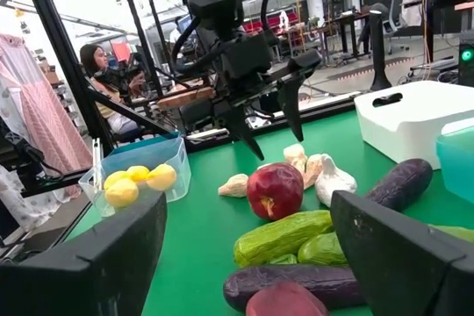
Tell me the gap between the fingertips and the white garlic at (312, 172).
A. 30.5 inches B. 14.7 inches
B. 14.7 inches
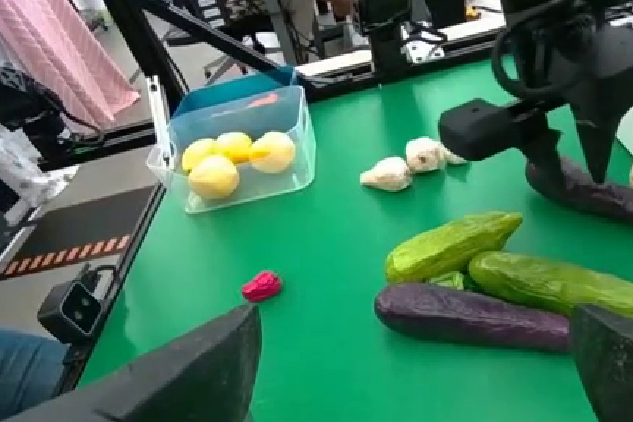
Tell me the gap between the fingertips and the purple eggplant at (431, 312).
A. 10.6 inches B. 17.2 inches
A. 10.6 inches
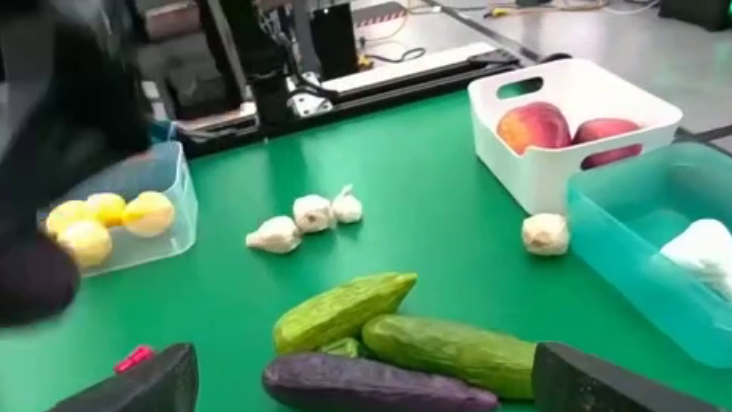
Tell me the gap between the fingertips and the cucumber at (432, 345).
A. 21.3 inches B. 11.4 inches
B. 11.4 inches
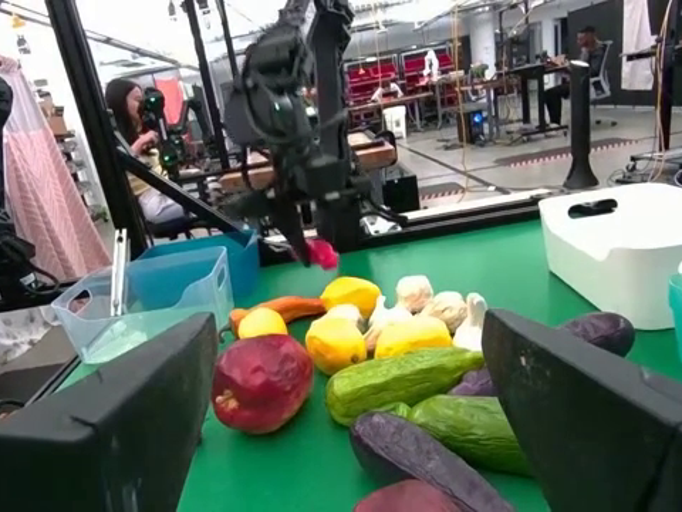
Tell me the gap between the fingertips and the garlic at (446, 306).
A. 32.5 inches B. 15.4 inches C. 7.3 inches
B. 15.4 inches
